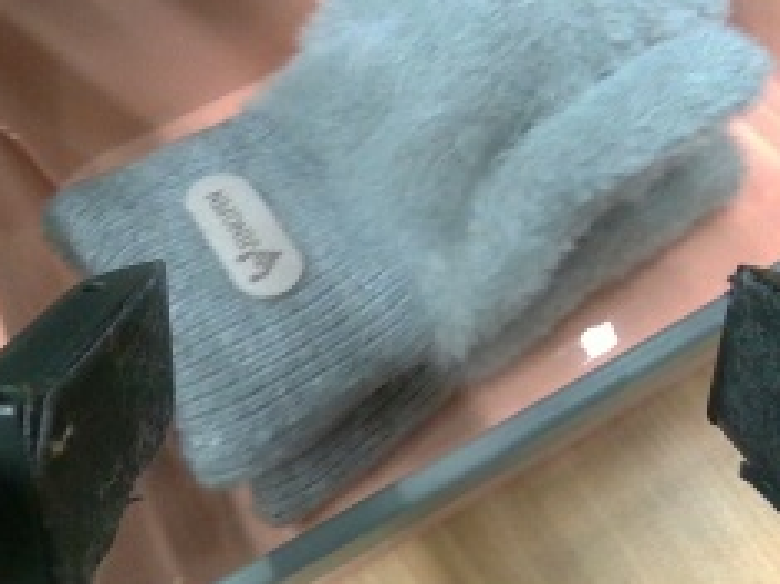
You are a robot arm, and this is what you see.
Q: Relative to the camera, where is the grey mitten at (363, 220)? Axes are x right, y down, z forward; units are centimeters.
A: (-0.2, -1.2, 16.7)
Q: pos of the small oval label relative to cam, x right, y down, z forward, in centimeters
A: (-2.8, -0.8, 16.2)
